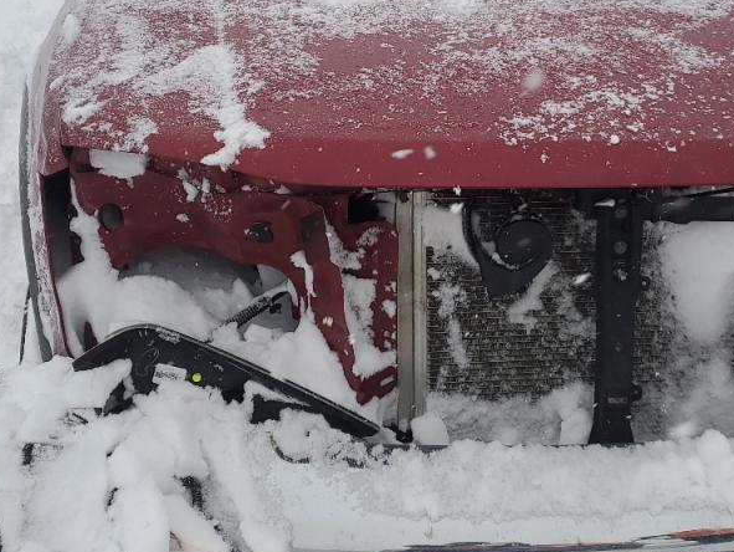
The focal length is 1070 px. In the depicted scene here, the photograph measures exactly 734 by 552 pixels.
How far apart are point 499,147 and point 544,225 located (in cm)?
23

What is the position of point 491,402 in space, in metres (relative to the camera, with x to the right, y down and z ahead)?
(0.21, 0.21, 1.80)

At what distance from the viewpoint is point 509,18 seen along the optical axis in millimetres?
1768

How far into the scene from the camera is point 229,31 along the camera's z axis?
1807mm

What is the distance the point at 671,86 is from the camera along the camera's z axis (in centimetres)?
157

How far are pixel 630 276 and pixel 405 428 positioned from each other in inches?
17.6

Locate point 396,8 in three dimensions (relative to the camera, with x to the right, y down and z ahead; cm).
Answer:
(5, -47, 186)

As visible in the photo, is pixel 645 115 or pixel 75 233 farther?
pixel 75 233

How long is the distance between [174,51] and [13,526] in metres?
0.75

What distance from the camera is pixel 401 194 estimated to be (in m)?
1.68

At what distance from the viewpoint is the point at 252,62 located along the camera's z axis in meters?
1.70

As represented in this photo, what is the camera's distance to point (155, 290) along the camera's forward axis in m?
1.81

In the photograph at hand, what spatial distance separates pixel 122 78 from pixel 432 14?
0.52 metres

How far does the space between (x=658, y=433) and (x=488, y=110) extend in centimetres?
66

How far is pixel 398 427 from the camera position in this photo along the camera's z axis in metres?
1.80

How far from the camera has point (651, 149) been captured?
148 centimetres

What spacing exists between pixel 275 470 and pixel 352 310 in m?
0.29

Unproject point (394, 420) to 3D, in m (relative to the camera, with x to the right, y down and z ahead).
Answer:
(0.05, 0.24, 1.80)

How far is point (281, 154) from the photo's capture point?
1539 mm

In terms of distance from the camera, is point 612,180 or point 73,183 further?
point 73,183
